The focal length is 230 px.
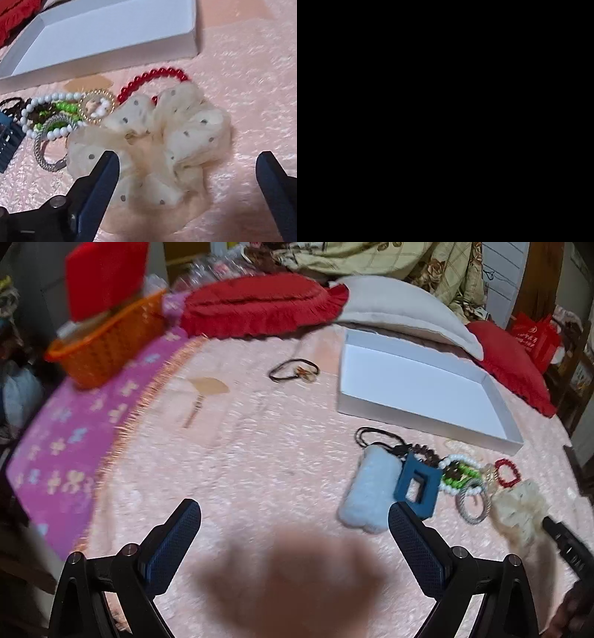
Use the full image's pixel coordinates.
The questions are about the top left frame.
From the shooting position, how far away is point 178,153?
5.47 inches

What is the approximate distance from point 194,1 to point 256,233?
266mm

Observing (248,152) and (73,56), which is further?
(73,56)

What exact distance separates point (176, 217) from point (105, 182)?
0.239 ft

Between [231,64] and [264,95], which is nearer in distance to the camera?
[264,95]

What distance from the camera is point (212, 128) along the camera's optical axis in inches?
5.61

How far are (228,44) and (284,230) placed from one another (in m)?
0.216

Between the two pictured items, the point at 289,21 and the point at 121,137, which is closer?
the point at 121,137

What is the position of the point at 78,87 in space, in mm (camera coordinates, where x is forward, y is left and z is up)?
(273, 88, 39)

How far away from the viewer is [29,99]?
0.275 metres

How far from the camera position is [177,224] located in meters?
0.146

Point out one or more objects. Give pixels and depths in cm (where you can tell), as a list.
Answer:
- cream dotted scrunchie (160, 147)
- red bead bracelet (150, 76)
- white box (115, 25): 33.7 cm

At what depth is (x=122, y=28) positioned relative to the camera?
32.4 centimetres

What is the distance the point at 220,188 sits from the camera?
15.2 centimetres

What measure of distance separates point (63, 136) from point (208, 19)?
0.232 metres

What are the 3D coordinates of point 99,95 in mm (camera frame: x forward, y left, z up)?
(244, 53, 27)

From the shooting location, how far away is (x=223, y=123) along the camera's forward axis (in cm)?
14.4

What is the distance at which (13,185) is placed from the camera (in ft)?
0.699
